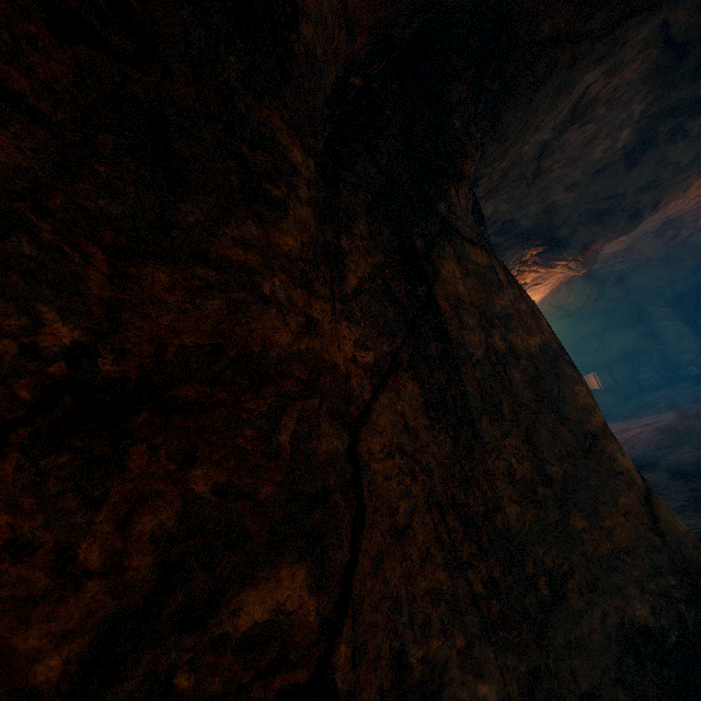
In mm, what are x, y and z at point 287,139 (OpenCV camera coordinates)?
(-288, -964, 1603)

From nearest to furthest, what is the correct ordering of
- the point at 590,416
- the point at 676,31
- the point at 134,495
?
1. the point at 134,495
2. the point at 590,416
3. the point at 676,31

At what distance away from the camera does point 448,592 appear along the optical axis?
6.33ft

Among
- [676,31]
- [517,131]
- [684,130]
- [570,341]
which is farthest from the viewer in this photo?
[570,341]

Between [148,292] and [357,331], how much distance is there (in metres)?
1.08

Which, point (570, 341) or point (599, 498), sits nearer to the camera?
point (599, 498)

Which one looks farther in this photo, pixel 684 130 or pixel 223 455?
pixel 684 130

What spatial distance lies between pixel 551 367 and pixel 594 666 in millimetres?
2030

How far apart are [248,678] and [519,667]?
167cm

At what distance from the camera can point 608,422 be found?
520 inches

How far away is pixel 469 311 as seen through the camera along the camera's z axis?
2.74m

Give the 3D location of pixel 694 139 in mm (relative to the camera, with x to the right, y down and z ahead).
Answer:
(5835, -3572, 5938)

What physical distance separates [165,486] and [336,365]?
852mm

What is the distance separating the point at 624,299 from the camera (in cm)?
1820

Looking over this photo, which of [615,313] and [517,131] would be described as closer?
[517,131]

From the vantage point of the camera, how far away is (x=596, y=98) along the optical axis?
457cm

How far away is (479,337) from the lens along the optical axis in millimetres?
2703

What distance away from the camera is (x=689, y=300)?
19.3 metres

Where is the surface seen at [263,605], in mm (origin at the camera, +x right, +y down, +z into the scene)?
(-280, 819, 1127)

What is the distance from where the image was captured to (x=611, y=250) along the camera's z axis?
36.6ft

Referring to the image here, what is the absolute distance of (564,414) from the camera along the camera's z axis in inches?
114

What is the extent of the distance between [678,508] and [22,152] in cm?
664

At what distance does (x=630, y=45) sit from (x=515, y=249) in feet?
17.3
